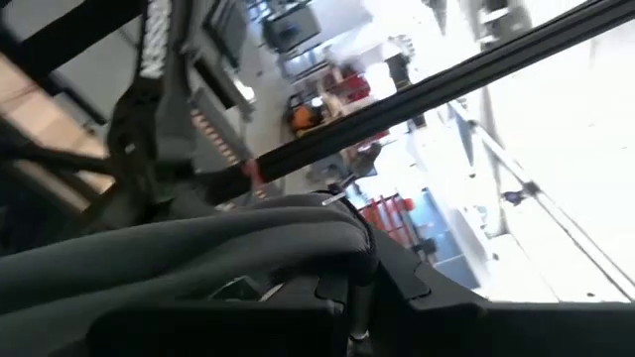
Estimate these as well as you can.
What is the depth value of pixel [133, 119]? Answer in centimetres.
Roughly 28.9 centimeters from the viewpoint.
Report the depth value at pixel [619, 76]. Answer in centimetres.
233.0 centimeters, roughly.
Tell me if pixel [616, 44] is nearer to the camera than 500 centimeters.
Yes.
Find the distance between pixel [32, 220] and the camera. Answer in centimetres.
The camera is 43.9 centimeters from pixel [32, 220].
